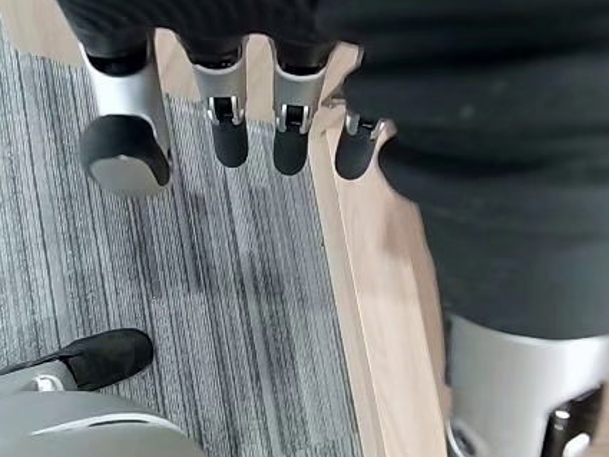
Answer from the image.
Find the depth of the spot at pixel (78, 371). -> 0.482 metres
Find the depth of the spot at pixel (139, 225). -> 0.601 metres
Find the depth of the spot at pixel (320, 231). -> 0.725 metres
Find the depth of the spot at pixel (53, 449). -> 0.147 metres
Find the depth of the spot at pixel (48, 19). -> 0.505 metres
